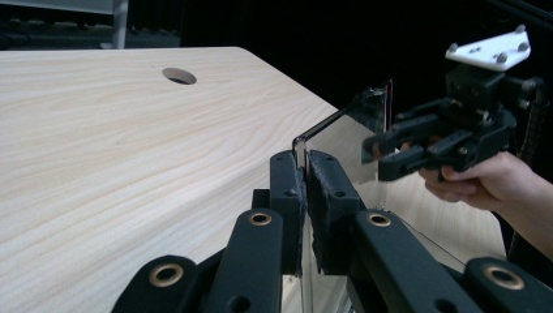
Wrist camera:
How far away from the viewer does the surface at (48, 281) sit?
16.6 cm from the camera.

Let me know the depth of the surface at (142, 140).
Estimated at 28.7 cm.

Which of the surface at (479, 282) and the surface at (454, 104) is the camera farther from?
Looks like the surface at (454, 104).

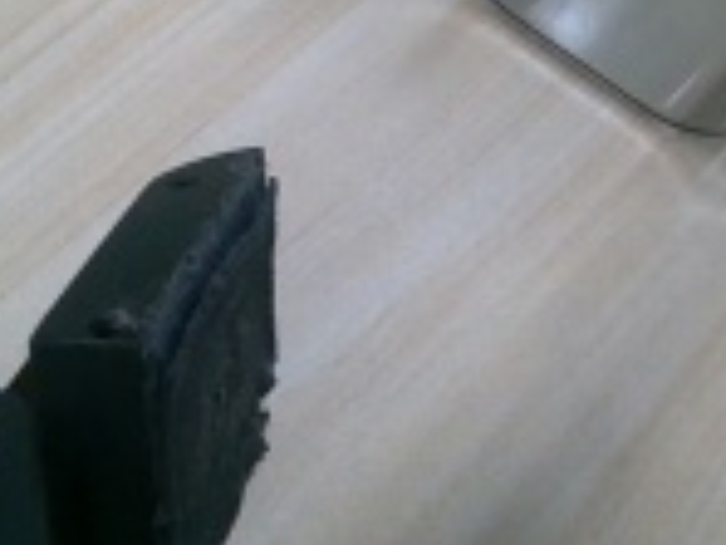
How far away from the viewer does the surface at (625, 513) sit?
14.7 cm from the camera.

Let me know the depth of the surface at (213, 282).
Estimated at 8.3 cm.

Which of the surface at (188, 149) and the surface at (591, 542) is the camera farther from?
Looks like the surface at (188, 149).

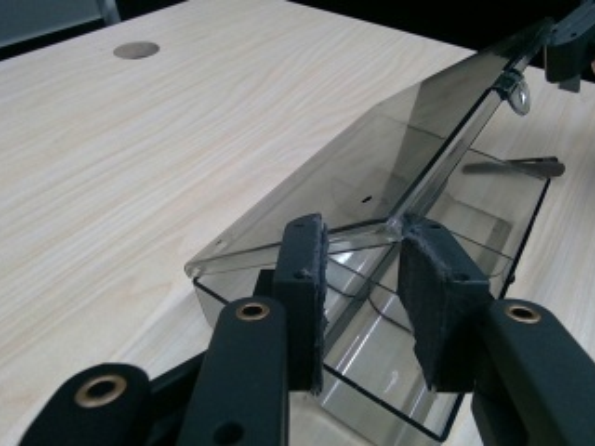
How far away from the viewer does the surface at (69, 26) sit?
158.2 cm from the camera.

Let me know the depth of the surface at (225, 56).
Estimated at 46.2 cm.

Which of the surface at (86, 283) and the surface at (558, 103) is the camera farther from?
Looks like the surface at (558, 103).

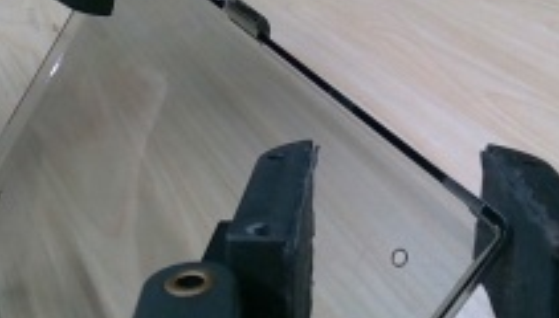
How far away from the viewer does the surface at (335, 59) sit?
32.9 cm from the camera.

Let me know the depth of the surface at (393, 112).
Estimated at 28.6 cm.

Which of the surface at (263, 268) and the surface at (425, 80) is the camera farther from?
Looks like the surface at (425, 80).

